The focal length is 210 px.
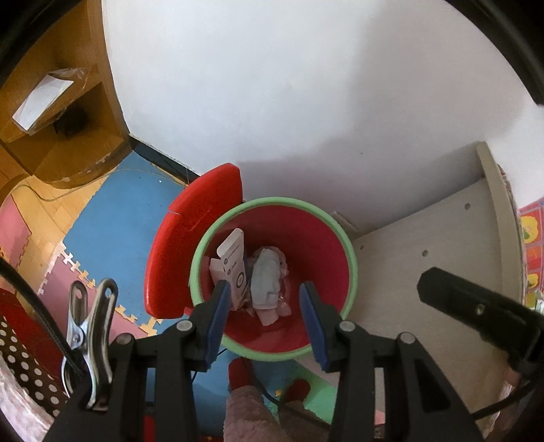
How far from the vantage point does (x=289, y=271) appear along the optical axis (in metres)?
0.501

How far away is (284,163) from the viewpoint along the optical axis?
0.455 metres

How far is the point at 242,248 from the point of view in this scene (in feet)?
1.233

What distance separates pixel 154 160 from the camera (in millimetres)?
747

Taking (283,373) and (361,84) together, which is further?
(283,373)

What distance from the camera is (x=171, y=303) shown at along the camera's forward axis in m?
0.298

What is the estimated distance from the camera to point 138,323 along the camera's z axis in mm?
616

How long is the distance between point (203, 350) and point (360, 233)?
0.546 meters

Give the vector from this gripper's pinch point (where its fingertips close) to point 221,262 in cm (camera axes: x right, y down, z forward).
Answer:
(-6.6, 1.4, 19.7)

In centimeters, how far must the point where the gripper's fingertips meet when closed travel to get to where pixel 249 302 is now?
34.2

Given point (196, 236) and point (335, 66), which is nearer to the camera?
point (335, 66)

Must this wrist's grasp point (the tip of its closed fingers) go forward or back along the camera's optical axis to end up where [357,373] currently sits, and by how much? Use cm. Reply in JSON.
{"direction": "back", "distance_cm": 7.9}

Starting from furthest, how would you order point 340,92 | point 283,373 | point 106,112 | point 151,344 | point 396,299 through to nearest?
point 283,373
point 106,112
point 396,299
point 340,92
point 151,344

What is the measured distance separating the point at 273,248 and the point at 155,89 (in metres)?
0.513

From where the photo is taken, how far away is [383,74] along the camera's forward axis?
18.4 centimetres

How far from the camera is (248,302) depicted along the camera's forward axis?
1.460ft

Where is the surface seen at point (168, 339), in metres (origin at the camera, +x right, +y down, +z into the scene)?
(-0.036, 0.041, 0.067)

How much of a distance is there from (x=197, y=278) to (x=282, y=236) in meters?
0.223

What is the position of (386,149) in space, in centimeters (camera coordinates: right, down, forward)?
(20.9, -14.1, 28.9)

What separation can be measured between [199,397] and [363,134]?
965 millimetres

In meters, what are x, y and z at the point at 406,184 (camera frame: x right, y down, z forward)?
(0.273, -0.091, 0.321)

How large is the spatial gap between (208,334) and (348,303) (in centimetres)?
26.5

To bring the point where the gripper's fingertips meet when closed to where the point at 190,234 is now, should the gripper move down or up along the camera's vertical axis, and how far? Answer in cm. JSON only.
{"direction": "up", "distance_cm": 3.2}

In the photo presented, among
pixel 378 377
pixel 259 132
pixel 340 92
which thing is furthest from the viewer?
pixel 259 132

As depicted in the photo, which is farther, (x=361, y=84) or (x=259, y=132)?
(x=259, y=132)

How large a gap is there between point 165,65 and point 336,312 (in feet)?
1.727

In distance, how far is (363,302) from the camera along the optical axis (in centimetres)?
34.8
